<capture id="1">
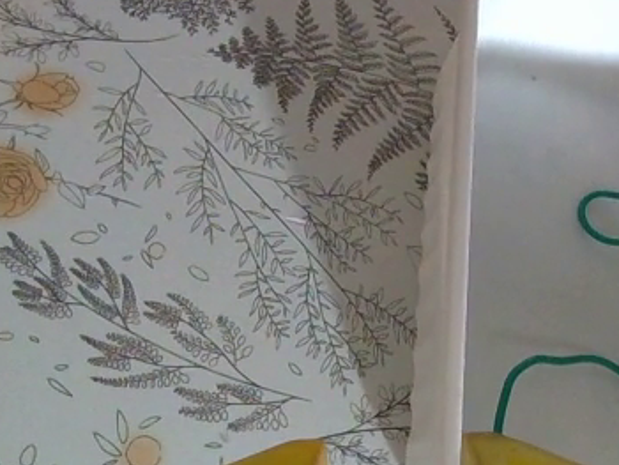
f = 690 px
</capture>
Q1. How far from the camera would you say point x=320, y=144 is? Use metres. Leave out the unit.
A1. 0.278

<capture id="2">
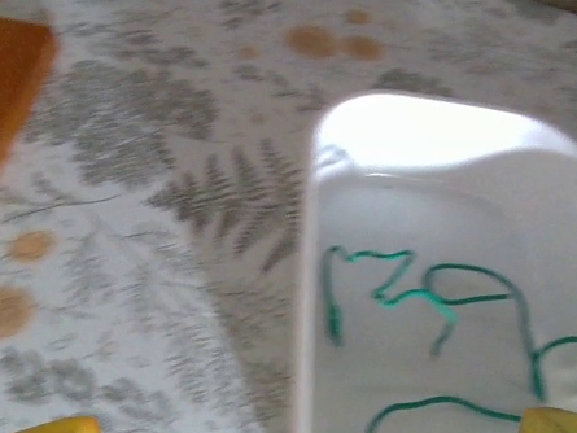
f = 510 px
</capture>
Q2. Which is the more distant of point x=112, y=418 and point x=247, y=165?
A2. point x=247, y=165

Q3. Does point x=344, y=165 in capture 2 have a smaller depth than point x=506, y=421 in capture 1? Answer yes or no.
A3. no

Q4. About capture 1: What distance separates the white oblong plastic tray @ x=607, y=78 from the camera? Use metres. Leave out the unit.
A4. 0.310

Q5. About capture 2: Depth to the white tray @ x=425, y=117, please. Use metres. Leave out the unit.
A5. 0.287

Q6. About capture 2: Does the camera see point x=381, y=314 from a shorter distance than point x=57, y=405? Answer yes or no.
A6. no

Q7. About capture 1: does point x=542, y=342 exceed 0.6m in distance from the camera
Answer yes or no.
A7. no

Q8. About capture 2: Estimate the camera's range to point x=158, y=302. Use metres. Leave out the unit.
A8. 0.261

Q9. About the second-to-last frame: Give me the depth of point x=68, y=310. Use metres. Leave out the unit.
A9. 0.233

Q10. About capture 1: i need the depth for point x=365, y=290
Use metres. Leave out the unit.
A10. 0.257

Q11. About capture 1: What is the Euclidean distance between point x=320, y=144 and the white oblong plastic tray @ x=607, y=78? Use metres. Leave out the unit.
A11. 0.144

